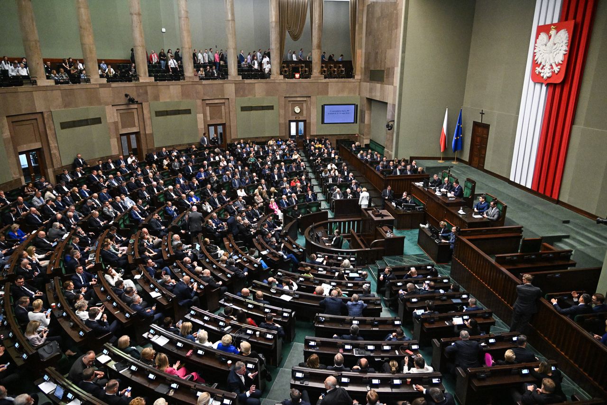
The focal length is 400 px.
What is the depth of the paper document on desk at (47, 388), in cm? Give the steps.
Edge pixels: (43, 382), (53, 391)
Physical span ≈ 17.7 cm
Span in pixels = √((53 - 43)² + (391 - 382)²) = 13 px
Distance from the camera = focal length · physical span / span in pixels = 400 · 17.7 / 13 = 544.6 cm
